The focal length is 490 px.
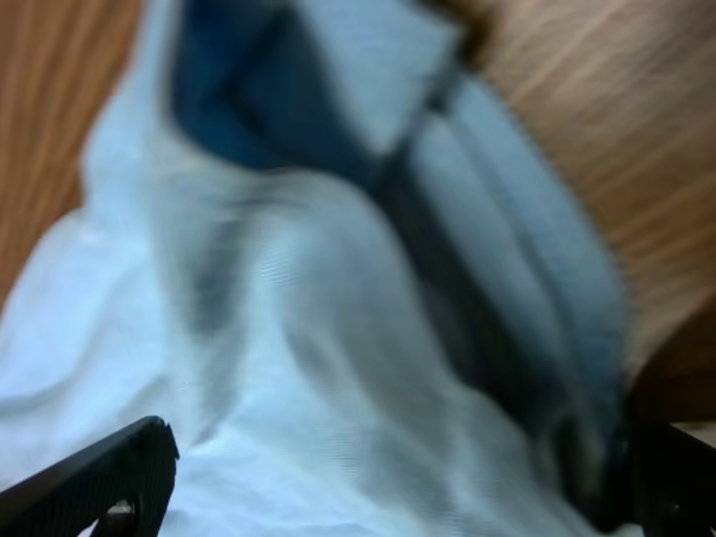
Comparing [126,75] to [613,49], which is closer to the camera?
[613,49]

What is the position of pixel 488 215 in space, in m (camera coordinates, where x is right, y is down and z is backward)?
(0.026, -0.010, -0.093)

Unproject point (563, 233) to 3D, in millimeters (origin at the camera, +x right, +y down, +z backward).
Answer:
(38, -7, -87)

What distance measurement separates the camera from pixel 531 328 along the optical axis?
0.316 ft

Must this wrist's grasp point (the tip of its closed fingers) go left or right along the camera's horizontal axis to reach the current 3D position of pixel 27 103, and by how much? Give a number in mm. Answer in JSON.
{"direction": "left", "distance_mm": 116}

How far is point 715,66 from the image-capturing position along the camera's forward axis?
64 millimetres

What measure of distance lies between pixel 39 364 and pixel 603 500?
10.11 inches

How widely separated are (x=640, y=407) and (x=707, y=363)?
0.017 meters

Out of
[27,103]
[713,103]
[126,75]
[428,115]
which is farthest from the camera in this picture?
[27,103]

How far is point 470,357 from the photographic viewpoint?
0.345 ft

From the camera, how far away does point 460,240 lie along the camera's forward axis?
0.320 ft

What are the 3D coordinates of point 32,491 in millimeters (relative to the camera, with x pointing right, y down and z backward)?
(-42, 29, -67)

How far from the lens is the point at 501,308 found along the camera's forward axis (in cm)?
9.8

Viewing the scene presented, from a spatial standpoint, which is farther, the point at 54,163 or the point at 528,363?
the point at 54,163

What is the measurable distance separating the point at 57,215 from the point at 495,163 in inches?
6.86

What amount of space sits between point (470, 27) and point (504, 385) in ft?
0.235

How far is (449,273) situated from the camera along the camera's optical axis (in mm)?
102

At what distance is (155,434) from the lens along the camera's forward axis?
92mm

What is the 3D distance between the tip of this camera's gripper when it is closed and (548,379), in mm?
33

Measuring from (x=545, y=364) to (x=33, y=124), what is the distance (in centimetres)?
17.9

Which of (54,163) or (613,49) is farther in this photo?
(54,163)

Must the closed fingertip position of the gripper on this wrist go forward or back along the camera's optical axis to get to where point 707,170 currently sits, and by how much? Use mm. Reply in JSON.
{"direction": "back", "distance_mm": 24}

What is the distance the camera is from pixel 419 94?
84mm

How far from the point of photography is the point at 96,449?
80 millimetres

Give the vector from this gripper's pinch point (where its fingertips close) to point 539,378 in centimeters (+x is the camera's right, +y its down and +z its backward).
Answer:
(3.0, -1.1, -0.4)

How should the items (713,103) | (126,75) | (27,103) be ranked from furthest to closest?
(27,103)
(126,75)
(713,103)

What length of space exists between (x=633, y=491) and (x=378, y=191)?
0.256 feet
